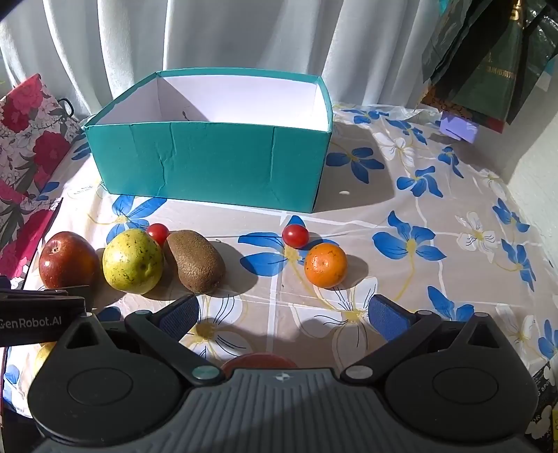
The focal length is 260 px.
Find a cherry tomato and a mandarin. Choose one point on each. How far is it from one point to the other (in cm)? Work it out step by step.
Cherry tomato: at (295, 235), depth ≈ 26.6 cm
Mandarin: at (326, 260), depth ≈ 22.9 cm
Offset in the image plane ≈ 3.4 cm
Depth offset = 26.6 − 22.9 = 3.7 cm
Total distance = √(offset in the image plane² + depth offset²) = √(3.4² + 3.7²) = 5.0 cm
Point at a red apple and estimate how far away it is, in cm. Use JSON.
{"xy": [68, 261], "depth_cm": 18.2}
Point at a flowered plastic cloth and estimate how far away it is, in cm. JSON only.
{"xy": [431, 231], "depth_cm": 31.4}
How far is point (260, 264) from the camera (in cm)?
26.1
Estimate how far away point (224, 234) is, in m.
0.281
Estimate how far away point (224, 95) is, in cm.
39.1
